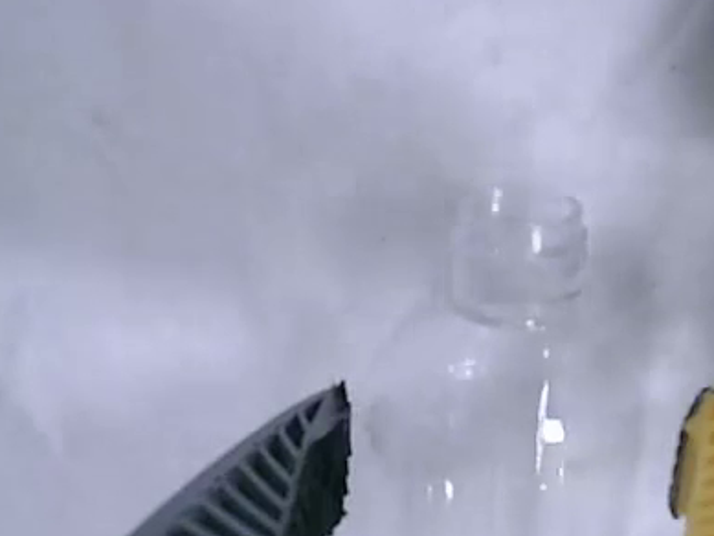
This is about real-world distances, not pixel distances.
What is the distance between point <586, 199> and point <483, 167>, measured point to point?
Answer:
0.02 metres
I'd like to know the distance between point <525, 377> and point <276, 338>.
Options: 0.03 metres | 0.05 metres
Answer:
0.05 metres
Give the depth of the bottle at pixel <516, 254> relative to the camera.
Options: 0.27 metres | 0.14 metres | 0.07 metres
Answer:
0.14 metres
